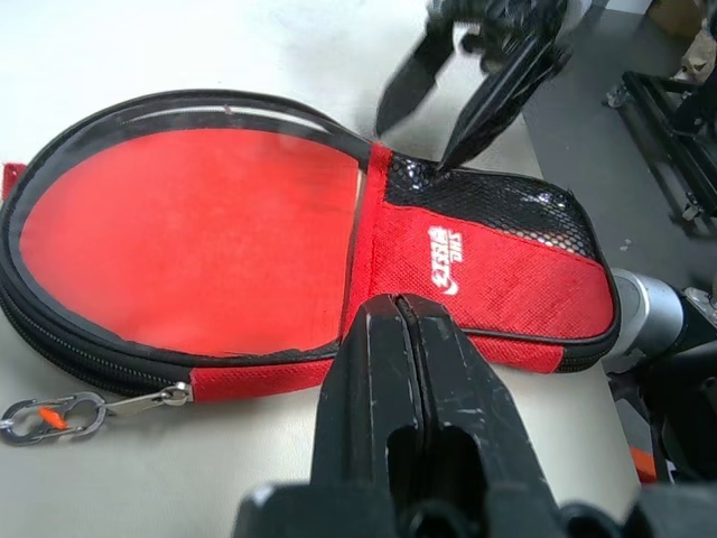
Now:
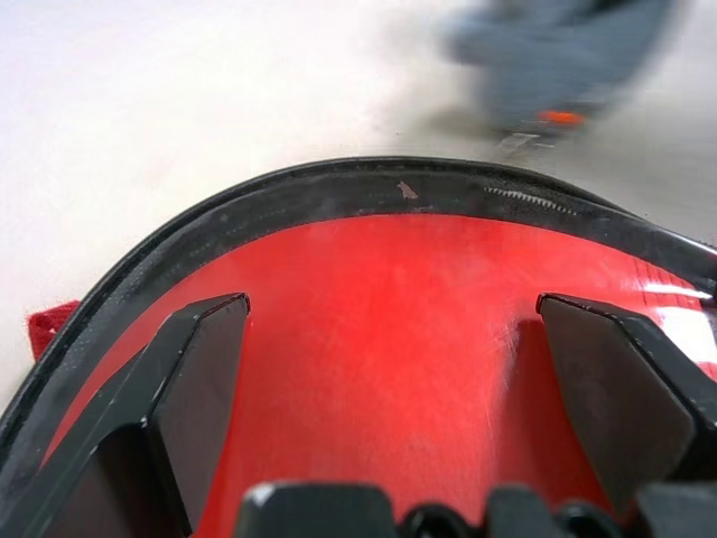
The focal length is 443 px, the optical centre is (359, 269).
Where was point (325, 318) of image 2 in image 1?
[206, 171]
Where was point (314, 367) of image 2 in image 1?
[200, 191]
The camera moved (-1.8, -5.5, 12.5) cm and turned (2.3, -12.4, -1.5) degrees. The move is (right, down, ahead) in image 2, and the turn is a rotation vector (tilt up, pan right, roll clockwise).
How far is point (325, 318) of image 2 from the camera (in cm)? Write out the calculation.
Match in image 1: (206, 171)
Lens distortion: small
With the camera's turn undone = (206, 171) rotated by (-2.3, 12.4, 1.5) degrees = (310, 191)
Shift in y = 191 - 318 = -127 px
Pixels from centre = 191 - 269 = -78 px
Depth = (focal length × move down - pixels from centre × move ahead) / shift = (443 × (-5.5) - (-78) × 12.5) / (-127) = (-2436.5 - (-975)) / (-127) = -1461.5 / (-127) = 11.5 cm
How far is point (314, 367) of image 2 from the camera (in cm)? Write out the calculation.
Match in image 1: (200, 191)
Lens distortion: small
With the camera's turn undone = (200, 191) rotated by (-2.3, 12.4, 1.5) degrees = (304, 210)
Shift in y = 210 - 367 = -157 px
Pixels from centre = 210 - 269 = -59 px
Depth = (focal length × move down - pixels from centre × move ahead) / shift = (443 × (-5.5) - (-59) × 12.5) / (-157) = (-2436.5 - (-737.5)) / (-157) = -1699 / (-157) = 10.8 cm
